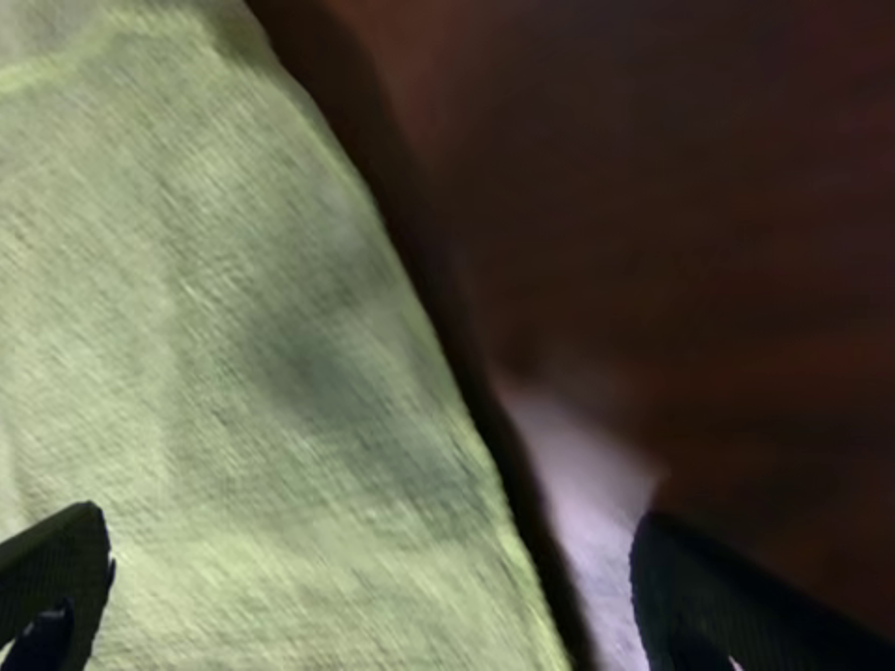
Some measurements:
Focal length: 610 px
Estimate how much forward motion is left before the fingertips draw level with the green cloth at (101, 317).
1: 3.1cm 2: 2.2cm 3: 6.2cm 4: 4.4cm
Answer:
3
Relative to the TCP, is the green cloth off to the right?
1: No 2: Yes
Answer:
1
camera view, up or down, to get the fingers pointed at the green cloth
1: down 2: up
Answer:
2
